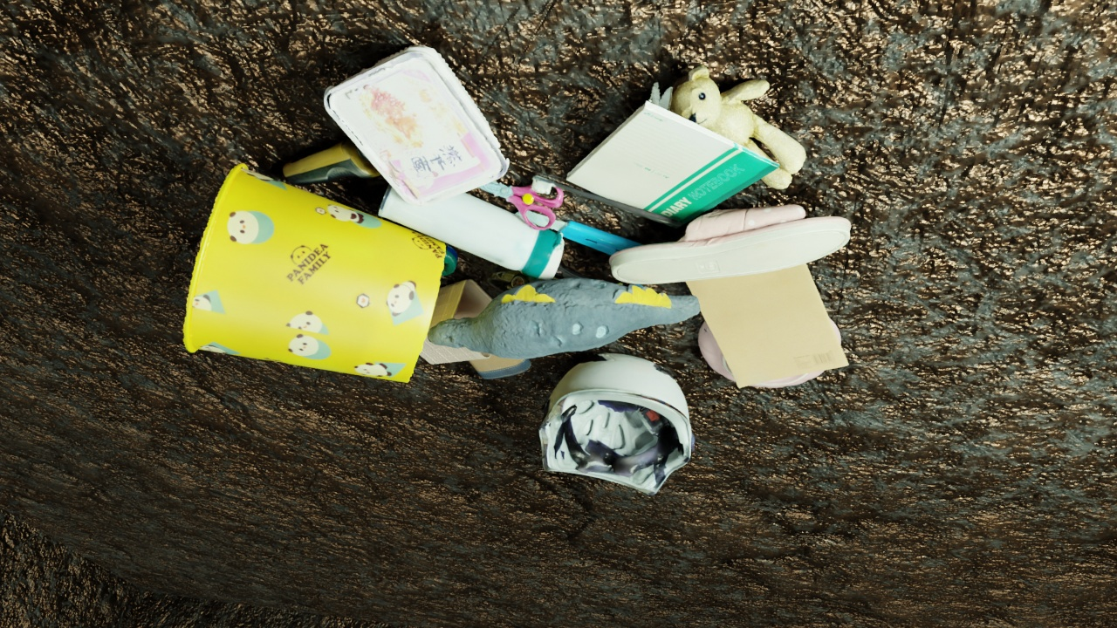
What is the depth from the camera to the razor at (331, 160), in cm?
93.8
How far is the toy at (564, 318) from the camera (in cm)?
99.0
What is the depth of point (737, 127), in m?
0.76
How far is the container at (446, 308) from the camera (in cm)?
114.5
